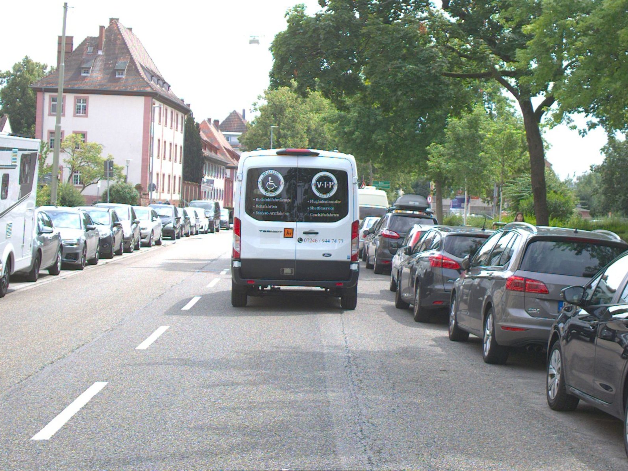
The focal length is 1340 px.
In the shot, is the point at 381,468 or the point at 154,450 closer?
the point at 381,468

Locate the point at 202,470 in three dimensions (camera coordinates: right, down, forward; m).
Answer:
(-0.66, 1.39, 8.00)

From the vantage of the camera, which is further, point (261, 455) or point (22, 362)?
point (22, 362)

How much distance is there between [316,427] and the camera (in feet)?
31.3

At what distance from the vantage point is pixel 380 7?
4236 centimetres

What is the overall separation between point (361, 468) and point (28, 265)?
53.8 ft

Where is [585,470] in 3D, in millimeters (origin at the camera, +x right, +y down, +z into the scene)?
(1729, 1482, 8574)

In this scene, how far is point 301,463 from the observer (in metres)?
8.15

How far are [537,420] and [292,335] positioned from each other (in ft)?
20.8

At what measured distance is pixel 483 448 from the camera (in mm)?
9078

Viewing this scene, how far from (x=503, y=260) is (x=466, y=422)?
598 centimetres

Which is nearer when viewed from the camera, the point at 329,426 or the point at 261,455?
the point at 261,455

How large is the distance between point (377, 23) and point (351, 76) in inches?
99.6

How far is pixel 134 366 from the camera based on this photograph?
524 inches

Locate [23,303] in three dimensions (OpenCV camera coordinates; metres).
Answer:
(-4.61, 1.07, 21.35)

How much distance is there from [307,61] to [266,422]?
93.8 feet

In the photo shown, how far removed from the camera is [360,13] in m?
36.7

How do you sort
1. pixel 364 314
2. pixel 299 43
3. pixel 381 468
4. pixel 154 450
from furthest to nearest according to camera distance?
pixel 299 43, pixel 364 314, pixel 154 450, pixel 381 468

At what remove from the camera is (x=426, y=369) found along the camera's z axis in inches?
537

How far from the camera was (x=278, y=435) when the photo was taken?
9357 mm

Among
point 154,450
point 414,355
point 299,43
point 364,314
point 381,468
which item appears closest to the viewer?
point 381,468

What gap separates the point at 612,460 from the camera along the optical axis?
9.06 metres

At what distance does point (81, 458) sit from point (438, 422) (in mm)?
2948
